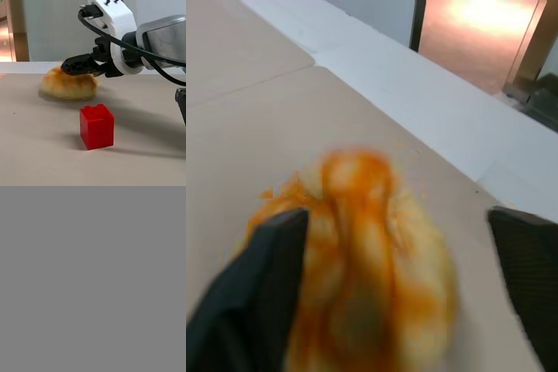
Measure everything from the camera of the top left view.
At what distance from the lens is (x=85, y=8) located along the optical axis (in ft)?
1.174

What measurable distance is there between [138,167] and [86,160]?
0.173ft

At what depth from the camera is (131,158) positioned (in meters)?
0.291

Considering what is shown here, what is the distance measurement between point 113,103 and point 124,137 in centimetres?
9.0

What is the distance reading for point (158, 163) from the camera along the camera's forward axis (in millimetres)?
285

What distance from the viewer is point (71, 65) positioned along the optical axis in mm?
399

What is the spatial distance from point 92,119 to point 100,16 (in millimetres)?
146

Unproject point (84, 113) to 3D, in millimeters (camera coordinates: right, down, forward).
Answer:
(-10, 23, 302)

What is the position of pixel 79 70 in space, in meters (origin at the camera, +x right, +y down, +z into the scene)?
(-0.020, -0.033, 0.396)

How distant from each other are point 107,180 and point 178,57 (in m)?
0.155

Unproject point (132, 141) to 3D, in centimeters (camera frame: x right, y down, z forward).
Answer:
(4.4, 5.5, 31.9)

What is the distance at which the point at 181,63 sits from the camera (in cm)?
30.0

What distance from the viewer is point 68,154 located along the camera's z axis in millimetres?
293

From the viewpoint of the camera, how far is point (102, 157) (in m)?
0.290

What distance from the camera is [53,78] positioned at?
0.424m

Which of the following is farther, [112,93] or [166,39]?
[112,93]

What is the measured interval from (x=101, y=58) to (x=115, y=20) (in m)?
0.055

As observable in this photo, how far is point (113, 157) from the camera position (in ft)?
0.958

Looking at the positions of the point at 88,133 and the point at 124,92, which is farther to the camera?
the point at 124,92

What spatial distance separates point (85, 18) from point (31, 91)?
0.531 ft
